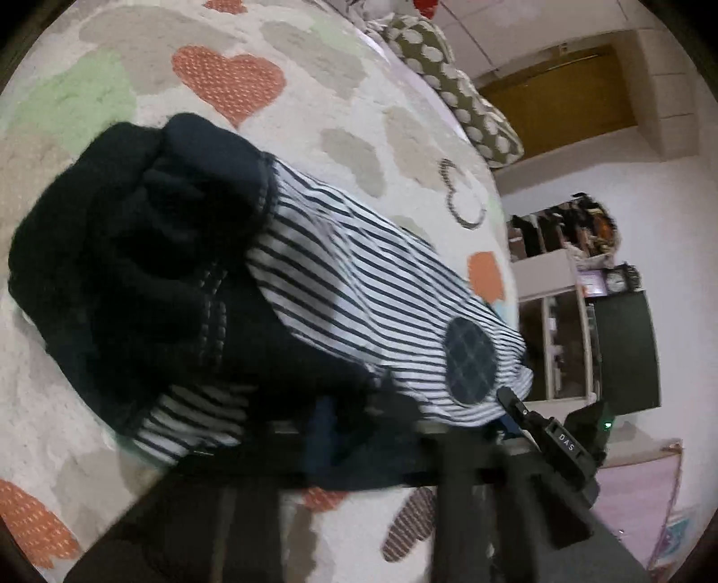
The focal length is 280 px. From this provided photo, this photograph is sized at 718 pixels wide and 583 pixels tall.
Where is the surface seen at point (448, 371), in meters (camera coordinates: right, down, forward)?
(0.074, 0.056, 0.207)

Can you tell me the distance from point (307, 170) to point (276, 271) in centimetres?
9.3

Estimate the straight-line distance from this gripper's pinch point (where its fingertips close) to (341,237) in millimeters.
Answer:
68

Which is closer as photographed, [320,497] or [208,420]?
[208,420]

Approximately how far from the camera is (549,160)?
2.081m

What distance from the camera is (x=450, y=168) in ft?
1.080

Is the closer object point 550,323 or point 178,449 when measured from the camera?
point 178,449

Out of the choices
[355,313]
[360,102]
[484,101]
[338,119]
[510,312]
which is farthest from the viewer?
[484,101]

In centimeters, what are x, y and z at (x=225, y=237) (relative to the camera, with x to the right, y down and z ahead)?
(-4.6, -2.3, 8.8)

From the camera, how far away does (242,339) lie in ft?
0.289

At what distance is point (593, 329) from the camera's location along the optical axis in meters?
1.299

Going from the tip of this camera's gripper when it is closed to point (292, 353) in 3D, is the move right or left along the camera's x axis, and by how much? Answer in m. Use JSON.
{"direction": "left", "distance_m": 0.024}

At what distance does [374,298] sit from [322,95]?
7.17 inches

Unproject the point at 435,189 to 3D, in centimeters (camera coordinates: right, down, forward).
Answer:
(9.1, -13.0, 29.3)

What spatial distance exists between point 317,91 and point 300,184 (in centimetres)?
14.0

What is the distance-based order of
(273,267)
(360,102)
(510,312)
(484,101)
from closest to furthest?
(273,267)
(360,102)
(510,312)
(484,101)

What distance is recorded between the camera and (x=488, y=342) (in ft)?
0.875

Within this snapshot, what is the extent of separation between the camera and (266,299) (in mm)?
104

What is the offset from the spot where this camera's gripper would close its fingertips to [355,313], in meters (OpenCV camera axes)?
(0.000, -0.029, 0.004)

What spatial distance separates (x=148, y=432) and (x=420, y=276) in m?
0.174

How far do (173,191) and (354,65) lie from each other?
29.4 centimetres

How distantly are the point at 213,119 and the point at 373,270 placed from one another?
0.133m

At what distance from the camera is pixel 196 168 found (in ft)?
0.224

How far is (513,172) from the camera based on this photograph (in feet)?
7.936

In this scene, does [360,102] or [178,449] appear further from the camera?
[360,102]

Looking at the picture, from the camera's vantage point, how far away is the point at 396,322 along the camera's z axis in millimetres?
172

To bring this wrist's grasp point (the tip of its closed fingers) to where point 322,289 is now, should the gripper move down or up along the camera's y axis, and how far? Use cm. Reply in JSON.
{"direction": "up", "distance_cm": 4.0}
